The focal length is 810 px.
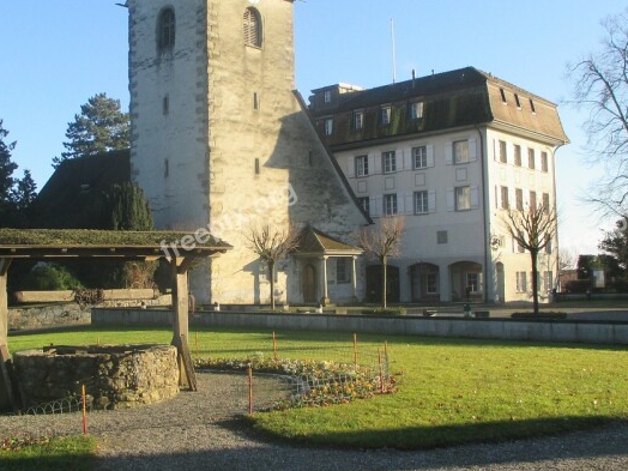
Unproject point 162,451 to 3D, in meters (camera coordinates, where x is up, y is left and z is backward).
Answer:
(-2.64, 1.85, -9.71)

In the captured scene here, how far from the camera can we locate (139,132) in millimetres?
46188

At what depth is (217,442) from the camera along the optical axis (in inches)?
401

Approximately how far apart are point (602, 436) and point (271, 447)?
13.7ft

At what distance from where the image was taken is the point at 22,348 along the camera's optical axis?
23722 millimetres

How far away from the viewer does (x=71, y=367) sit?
42.3ft

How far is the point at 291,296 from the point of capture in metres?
46.7

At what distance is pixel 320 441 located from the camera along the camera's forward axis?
1007 cm

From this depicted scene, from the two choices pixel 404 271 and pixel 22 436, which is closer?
pixel 22 436

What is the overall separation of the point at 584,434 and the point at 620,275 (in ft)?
153

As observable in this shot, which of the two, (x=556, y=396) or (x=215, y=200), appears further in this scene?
(x=215, y=200)

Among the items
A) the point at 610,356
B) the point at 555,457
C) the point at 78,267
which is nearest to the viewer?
the point at 555,457

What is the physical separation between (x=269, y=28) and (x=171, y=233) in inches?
1316

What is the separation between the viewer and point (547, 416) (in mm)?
11459

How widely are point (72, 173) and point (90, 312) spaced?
20301 mm

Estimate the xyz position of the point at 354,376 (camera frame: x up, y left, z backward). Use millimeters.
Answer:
(-2611, -736, -14959)

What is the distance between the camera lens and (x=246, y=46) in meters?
45.4

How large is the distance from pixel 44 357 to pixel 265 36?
3624cm

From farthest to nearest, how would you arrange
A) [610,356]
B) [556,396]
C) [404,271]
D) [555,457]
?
[404,271] → [610,356] → [556,396] → [555,457]

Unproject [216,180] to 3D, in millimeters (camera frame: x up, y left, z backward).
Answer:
(2944, 5218, -43019)

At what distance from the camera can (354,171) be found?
5655 cm

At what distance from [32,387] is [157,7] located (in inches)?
1434

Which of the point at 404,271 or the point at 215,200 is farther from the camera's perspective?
the point at 404,271
